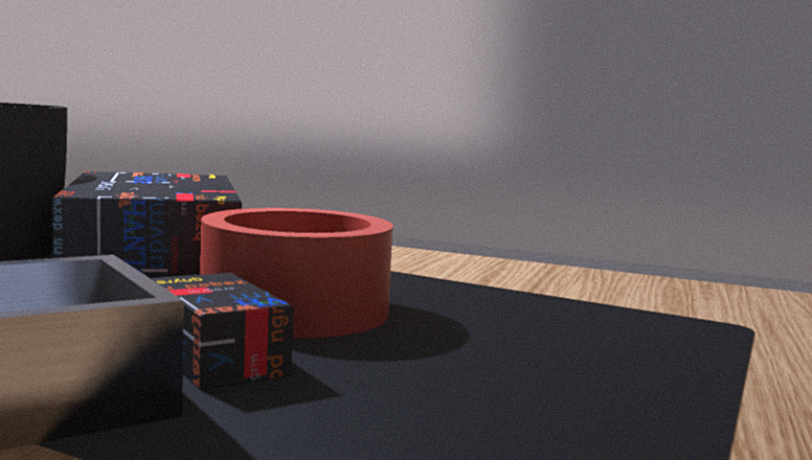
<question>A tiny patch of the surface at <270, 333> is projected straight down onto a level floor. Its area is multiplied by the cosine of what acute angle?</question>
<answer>Around 90°.</answer>
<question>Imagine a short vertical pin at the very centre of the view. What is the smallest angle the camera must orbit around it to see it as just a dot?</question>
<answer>Around 81°.</answer>
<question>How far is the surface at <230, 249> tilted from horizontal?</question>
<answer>Around 90°.</answer>
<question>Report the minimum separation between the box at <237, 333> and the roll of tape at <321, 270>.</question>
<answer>Around 0.4 centimetres.</answer>
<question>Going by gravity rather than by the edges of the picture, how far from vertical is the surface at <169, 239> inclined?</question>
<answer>Around 0°.</answer>
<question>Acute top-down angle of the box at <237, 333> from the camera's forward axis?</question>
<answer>Around 34°.</answer>
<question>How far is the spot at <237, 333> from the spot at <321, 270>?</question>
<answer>Around 7.4 centimetres.</answer>
